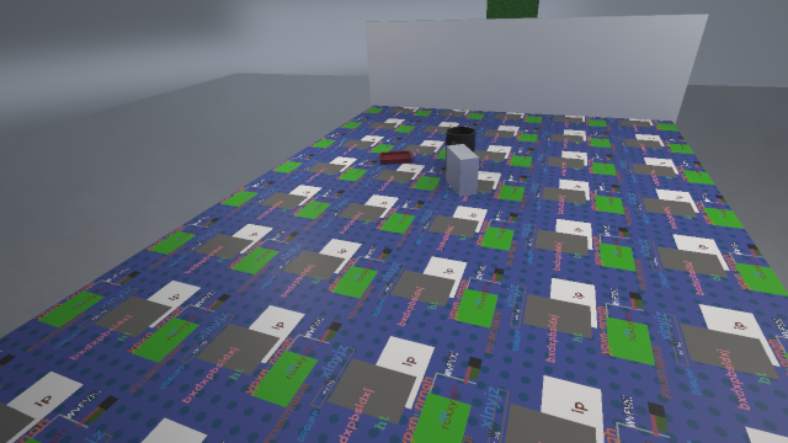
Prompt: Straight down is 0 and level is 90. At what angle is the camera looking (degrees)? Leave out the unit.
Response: 60

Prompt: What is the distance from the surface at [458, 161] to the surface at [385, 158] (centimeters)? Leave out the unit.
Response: 29.7

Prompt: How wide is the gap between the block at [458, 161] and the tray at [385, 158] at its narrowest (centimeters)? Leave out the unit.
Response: 14.9

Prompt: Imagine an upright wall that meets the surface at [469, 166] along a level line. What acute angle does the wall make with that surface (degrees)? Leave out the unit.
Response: 0

